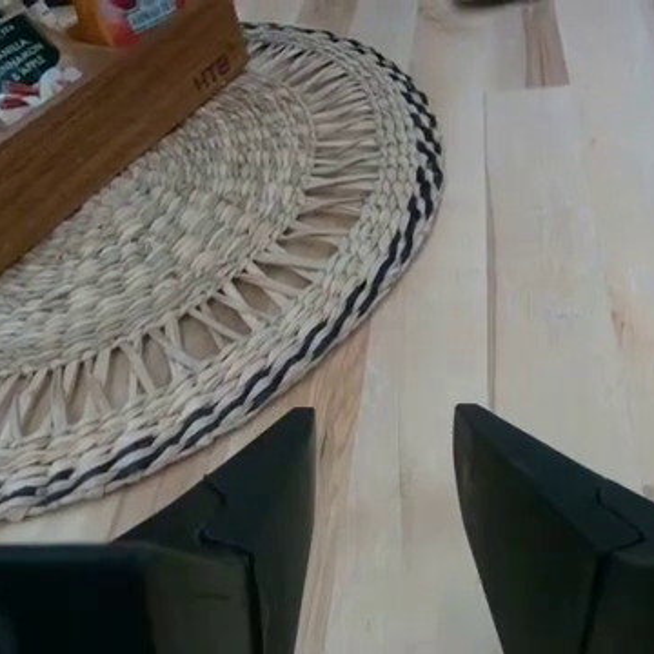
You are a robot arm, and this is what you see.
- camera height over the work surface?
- approx. 0.173 meters
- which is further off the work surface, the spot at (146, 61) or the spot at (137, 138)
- the spot at (146, 61)
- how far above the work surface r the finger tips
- approx. 0.076 meters
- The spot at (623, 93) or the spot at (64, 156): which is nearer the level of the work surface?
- the spot at (623, 93)
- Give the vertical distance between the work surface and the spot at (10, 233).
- approx. 0.018 meters
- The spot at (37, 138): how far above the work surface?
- approx. 0.046 meters
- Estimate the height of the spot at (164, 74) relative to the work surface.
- approx. 0.034 meters
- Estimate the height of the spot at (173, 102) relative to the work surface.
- approx. 0.019 meters
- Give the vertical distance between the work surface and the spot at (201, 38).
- approx. 0.038 meters
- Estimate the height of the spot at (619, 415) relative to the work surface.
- approx. 0.000 meters
